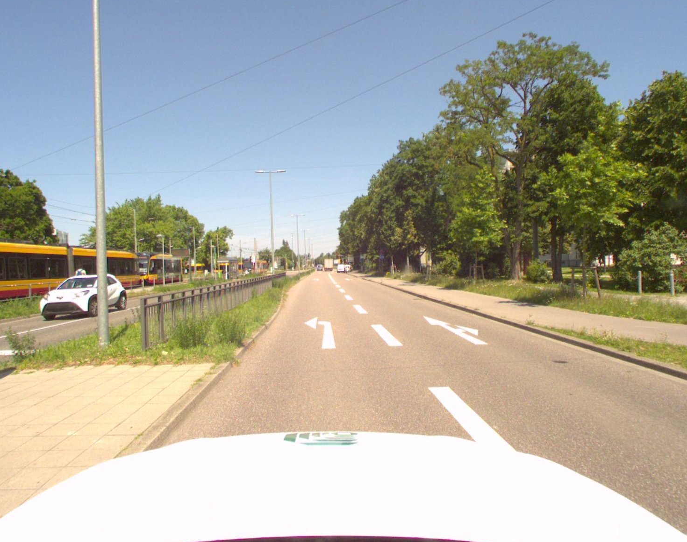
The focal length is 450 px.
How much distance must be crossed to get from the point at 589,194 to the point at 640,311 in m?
3.90

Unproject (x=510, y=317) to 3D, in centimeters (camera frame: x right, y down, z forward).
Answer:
(429, 119, 1212)

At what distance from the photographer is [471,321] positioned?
40.0ft

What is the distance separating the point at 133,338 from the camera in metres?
8.65

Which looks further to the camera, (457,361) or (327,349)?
(327,349)

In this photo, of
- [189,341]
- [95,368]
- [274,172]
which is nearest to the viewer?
[95,368]

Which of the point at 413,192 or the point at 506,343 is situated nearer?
the point at 506,343

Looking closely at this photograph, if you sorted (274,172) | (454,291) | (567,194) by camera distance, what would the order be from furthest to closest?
(274,172) > (454,291) > (567,194)

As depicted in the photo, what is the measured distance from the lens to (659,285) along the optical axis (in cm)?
1924

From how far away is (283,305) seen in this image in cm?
1727

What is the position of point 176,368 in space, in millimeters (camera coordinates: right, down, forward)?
(-2399, 1373, 6360)

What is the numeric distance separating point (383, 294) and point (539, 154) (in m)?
16.7

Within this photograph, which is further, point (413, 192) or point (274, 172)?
point (413, 192)

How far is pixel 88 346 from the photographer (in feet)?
26.2

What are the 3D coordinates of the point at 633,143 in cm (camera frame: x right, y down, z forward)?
(1448, -638, 2373)

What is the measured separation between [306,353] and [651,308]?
9227mm

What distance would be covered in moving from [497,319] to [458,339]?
137 inches

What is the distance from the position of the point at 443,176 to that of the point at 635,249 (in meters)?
30.8

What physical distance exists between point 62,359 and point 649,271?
20978 mm

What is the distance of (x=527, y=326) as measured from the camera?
10670 mm

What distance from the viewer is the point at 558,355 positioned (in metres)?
7.65

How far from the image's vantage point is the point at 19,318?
15703 millimetres

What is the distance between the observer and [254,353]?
26.3 feet
